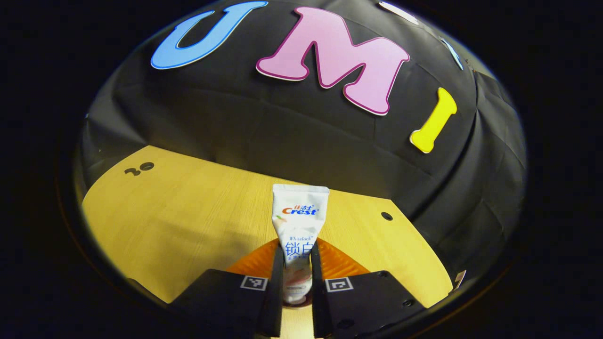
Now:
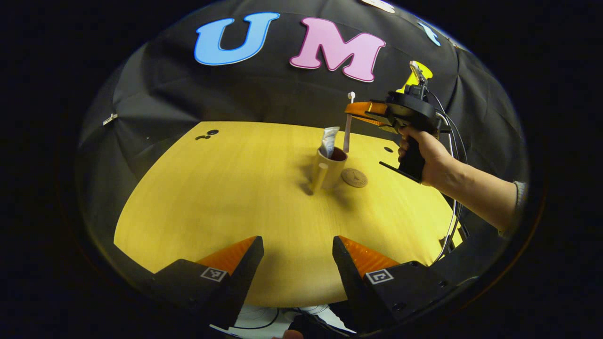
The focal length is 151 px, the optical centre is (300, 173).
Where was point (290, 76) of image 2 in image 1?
[256, 92]
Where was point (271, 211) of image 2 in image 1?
out of view
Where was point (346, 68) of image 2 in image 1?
[349, 87]
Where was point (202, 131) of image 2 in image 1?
[137, 162]
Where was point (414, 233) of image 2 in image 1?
out of view
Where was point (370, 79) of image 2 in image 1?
[383, 110]
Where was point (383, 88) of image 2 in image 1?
[397, 131]
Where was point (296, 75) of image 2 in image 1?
[265, 92]
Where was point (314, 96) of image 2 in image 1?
[290, 131]
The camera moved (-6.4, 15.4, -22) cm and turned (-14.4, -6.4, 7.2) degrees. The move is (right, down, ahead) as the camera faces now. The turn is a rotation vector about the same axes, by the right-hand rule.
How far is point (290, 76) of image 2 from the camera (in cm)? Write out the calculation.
Match in image 1: (256, 92)
Lens distortion: too large to triangulate
Depth ≈ 46.8 cm
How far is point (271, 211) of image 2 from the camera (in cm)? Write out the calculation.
Match in image 1: out of view, so can't triangulate
Depth ≈ 31.8 cm
